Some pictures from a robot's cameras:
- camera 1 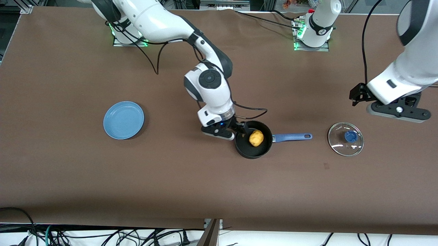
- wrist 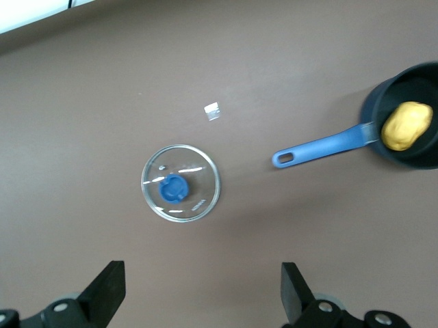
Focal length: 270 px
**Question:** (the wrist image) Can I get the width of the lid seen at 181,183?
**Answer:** 6.9 inches.

